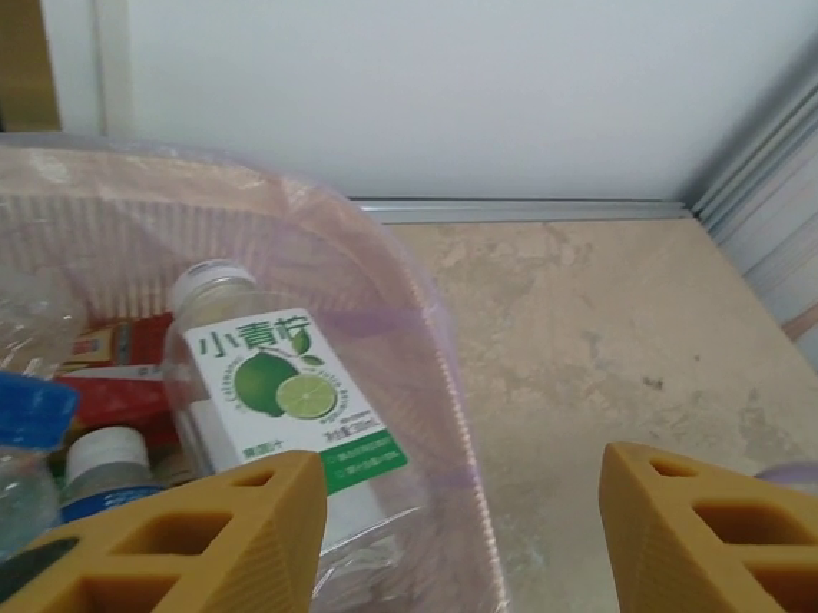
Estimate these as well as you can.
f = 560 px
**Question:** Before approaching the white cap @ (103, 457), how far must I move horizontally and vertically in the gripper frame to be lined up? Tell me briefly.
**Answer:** Shift 0.15 metres left and 0.10 metres down.

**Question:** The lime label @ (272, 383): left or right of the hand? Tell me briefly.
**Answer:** Confirmed: left.

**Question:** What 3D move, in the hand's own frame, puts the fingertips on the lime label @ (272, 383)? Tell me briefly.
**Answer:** Go 0.07 metres left, 0.06 metres down and 0.10 metres forward.

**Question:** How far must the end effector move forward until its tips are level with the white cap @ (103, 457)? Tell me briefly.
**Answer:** 0.11 metres.

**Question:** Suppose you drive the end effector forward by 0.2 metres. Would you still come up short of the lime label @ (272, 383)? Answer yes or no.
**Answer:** no

